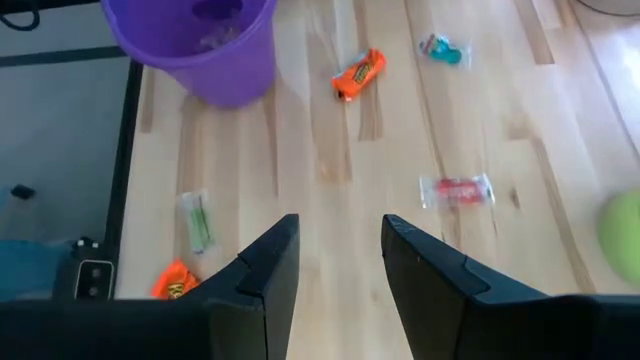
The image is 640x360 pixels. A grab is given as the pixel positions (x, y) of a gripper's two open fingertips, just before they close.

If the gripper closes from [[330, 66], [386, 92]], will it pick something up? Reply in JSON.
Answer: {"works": true}

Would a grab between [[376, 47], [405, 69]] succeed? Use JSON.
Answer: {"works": false, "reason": "slips"}

